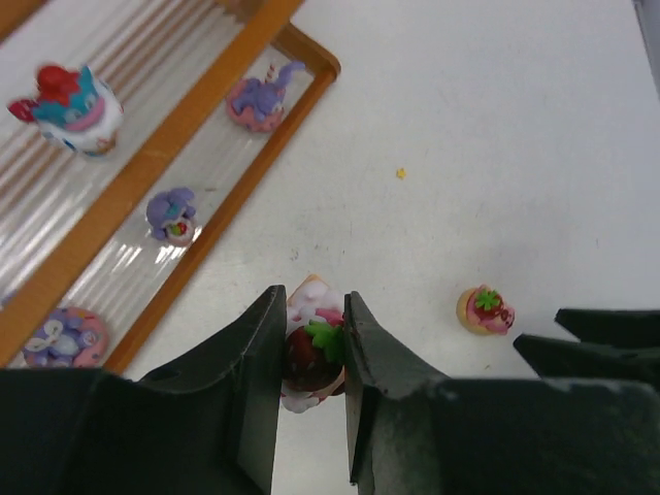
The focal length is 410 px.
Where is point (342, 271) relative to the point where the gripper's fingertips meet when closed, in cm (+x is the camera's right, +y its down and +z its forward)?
(2.2, 0.4, 30.0)

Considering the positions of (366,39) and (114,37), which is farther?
(366,39)

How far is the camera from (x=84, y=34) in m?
0.416

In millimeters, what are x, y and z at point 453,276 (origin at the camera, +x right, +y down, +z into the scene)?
(150, 30, 486)

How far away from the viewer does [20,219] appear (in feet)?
1.196

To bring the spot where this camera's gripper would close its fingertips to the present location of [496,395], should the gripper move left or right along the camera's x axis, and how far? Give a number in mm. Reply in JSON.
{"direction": "right", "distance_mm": 19}

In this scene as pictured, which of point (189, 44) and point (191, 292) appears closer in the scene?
point (191, 292)

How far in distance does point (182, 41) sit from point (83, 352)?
0.332 m

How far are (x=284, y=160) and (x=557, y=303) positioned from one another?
15.39 inches

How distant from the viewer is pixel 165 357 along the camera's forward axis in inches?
15.17

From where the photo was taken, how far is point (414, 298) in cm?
46.7

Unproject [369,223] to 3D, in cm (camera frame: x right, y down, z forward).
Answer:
(4.8, -3.3, 46.8)

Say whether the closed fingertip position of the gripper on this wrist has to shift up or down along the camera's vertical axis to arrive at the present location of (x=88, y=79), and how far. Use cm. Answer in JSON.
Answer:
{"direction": "up", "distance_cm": 10.3}

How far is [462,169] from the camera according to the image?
0.517 m

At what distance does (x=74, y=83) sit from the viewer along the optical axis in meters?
0.191

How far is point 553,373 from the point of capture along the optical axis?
11.48 inches

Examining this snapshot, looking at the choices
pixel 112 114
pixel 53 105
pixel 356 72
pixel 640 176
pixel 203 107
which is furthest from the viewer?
pixel 640 176

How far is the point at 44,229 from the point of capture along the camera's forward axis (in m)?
0.369

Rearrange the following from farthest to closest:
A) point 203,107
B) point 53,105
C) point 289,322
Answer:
point 203,107, point 53,105, point 289,322

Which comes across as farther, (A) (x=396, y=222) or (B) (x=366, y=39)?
(B) (x=366, y=39)

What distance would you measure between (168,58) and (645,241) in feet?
2.220

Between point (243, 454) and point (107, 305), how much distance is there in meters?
0.354

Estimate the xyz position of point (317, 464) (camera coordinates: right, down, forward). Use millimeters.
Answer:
(-11, 214, 406)

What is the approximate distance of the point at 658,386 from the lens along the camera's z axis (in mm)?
236

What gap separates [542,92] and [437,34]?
178mm

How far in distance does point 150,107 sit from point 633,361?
46.2cm

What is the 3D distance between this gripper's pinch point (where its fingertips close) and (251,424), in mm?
70
